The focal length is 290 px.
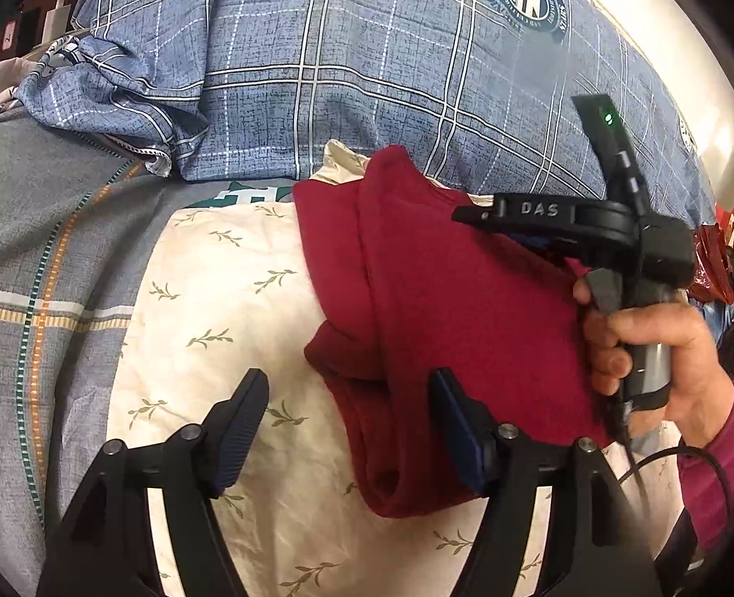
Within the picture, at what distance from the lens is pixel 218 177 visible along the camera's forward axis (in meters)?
0.245

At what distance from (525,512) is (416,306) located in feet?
0.320

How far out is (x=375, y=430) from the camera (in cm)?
11.2

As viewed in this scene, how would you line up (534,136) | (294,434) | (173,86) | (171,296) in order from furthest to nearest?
1. (534,136)
2. (173,86)
3. (171,296)
4. (294,434)

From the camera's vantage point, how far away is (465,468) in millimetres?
72

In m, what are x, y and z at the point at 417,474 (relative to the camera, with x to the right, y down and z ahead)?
(0.020, 0.066, 0.094)

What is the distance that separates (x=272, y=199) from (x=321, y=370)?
17.2 cm

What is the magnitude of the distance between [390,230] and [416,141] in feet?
0.557

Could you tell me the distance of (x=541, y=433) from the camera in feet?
0.359

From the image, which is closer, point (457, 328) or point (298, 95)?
point (457, 328)

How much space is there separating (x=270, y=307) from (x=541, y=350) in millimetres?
145

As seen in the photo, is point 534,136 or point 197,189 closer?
point 197,189

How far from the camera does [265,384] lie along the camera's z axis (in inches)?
4.23

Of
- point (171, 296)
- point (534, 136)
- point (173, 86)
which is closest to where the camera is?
point (171, 296)

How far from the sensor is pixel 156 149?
17.7cm

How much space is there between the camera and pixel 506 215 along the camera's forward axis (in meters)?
0.142

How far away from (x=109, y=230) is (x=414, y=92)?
288mm

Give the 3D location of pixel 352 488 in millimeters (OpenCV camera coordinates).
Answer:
(-5, 79, 103)

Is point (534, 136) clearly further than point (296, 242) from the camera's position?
Yes

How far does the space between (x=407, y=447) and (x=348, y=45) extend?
30.6 centimetres

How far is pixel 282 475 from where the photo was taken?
10.1cm

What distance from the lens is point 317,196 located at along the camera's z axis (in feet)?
0.616

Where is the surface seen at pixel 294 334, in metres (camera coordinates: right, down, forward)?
(-0.036, 0.018, 0.141)
